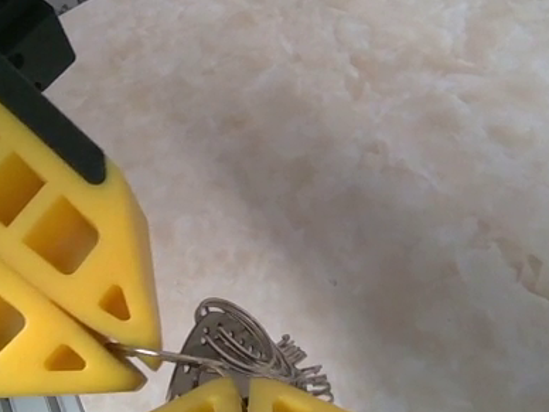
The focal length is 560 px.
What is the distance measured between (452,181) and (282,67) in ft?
0.589

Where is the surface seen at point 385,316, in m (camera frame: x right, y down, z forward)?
(0.066, 0.066, 0.340)

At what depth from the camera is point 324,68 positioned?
466 mm

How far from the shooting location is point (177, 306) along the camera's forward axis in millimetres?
370

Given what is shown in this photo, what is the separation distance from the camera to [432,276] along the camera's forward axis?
0.349 metres

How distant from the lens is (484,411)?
0.990 ft

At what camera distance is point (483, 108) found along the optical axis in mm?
412

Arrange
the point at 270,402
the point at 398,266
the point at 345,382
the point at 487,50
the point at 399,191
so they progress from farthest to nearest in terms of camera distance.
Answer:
1. the point at 487,50
2. the point at 399,191
3. the point at 398,266
4. the point at 345,382
5. the point at 270,402

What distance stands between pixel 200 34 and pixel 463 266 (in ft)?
1.066

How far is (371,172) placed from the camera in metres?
0.400

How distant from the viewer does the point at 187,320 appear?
14.27 inches

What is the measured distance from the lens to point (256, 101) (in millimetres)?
460

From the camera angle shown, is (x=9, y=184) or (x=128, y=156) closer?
(x=9, y=184)

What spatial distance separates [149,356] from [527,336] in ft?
0.909

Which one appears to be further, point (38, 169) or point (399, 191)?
point (399, 191)

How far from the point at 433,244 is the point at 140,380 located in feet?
0.943

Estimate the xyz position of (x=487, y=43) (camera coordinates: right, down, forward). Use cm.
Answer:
(16.8, -12.9, 44.6)

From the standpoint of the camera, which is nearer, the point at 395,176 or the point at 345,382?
the point at 345,382

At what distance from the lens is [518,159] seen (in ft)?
1.257

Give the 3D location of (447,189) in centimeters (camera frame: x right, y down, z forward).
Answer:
(11.6, -1.1, 38.0)

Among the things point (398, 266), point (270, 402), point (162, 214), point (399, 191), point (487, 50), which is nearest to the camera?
point (270, 402)

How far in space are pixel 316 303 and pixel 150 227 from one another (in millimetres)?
139

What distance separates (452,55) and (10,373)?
0.426m
